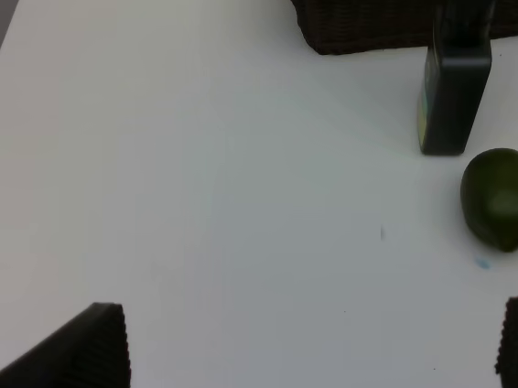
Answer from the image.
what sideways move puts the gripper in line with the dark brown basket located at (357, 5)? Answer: Approximately 4.8 centimeters right.
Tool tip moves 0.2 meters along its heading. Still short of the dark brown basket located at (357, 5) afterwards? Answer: Yes
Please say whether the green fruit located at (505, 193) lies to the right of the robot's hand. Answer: Yes
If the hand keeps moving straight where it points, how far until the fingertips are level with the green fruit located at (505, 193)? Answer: 23.4 centimeters.
